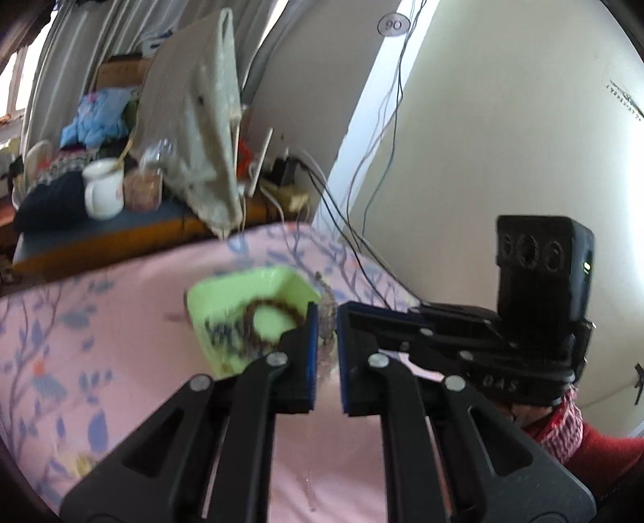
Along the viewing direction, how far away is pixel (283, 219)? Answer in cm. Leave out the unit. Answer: 57.1
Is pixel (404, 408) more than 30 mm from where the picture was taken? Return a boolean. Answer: true
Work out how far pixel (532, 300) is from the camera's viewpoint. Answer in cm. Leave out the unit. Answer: 11.2
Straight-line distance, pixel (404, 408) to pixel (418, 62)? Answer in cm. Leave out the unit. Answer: 69.7
